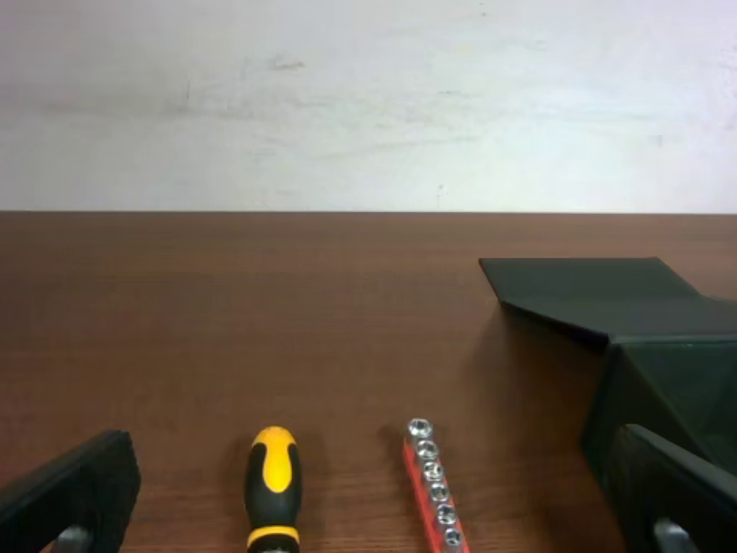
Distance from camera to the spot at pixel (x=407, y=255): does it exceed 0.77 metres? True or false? False
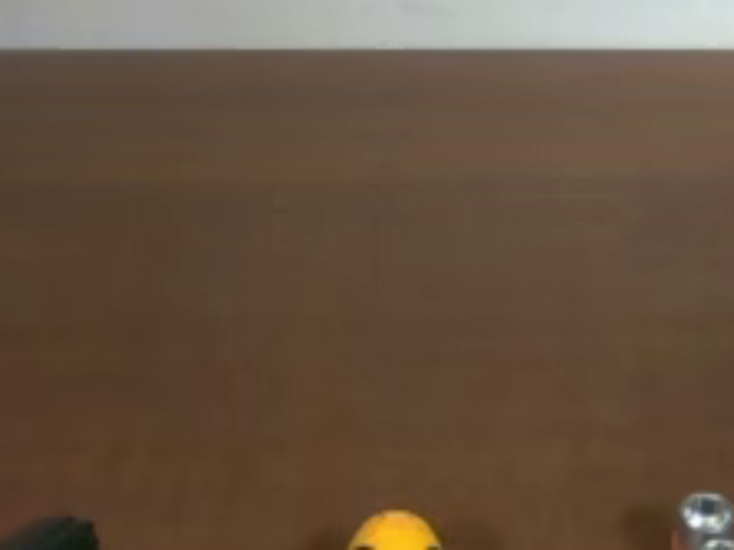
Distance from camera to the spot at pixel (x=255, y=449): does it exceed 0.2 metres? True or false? True
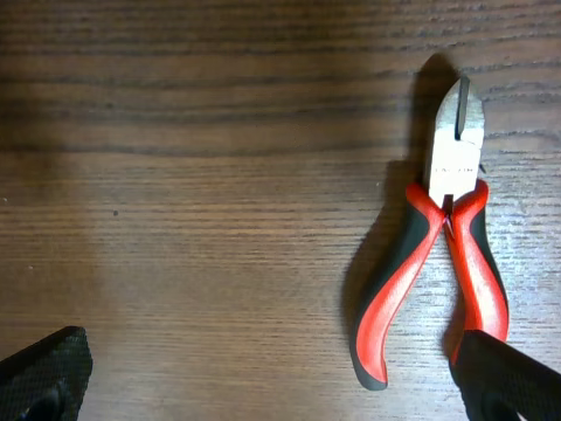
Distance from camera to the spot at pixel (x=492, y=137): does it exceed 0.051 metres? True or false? True
